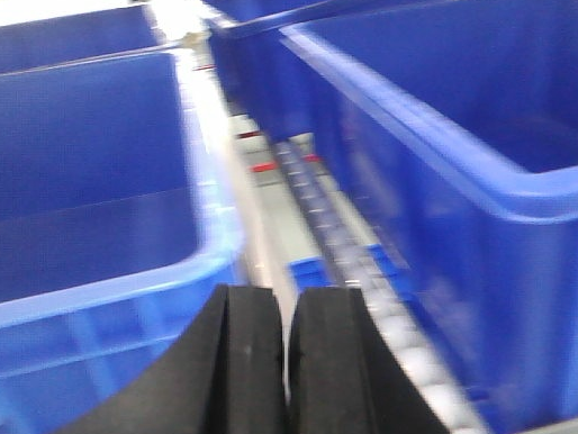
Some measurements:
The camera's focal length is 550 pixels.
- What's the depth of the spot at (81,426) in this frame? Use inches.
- The camera is 2.8 in from the spot at (81,426).
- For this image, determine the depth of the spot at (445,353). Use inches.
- Somewhere near 15.8 in.
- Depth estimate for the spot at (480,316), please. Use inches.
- 12.9 in from the camera.
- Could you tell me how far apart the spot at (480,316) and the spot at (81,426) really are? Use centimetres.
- I'd say 29.3 cm.
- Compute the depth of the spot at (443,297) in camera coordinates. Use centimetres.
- Close to 38.8 cm.
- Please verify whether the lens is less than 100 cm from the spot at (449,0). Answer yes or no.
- yes
